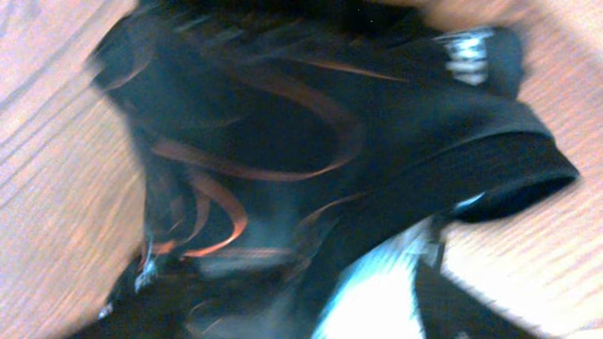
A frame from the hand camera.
How far does the camera sit from the point at (105, 107)? Reply in plain English. -> The estimated depth of the point at (105, 107) from the camera is 254 millimeters.
Now find how far the point at (105, 107) is from the point at (446, 318). Reply in plain English. -> The estimated distance from the point at (105, 107) to the point at (446, 318) is 281 millimeters.
i need the depth for the point at (446, 318)
Reply in plain English. -> Along the camera's viewing axis, the point at (446, 318) is 73 millimeters out.
How far does the camera sit from the point at (101, 143)? Reply in plain English. -> Measured from the camera, the point at (101, 143) is 258 millimeters away.
Please report the distance between the lens and the point at (66, 296). Reply in plain English. -> In camera coordinates, the point at (66, 296) has a depth of 280 millimeters.
